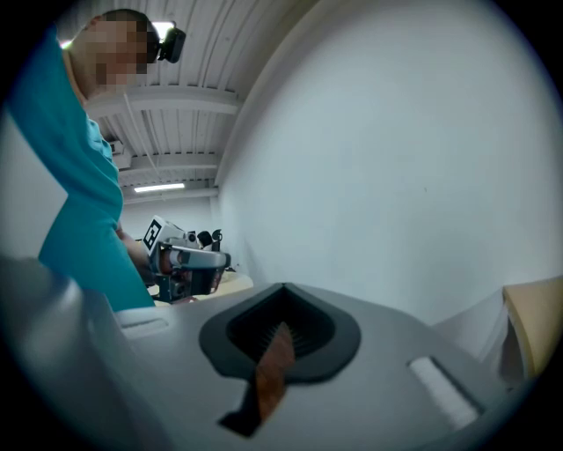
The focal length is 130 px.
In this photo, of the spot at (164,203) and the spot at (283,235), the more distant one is the spot at (164,203).
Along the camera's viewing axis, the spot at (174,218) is 3.5 m out.
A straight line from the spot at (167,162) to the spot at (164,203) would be 2.0 m long.
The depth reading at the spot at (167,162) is 2.0 m.
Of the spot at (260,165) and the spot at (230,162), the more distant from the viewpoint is the spot at (230,162).
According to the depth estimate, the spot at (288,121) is 0.9 m from the camera.
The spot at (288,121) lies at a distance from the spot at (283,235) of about 0.9 m.
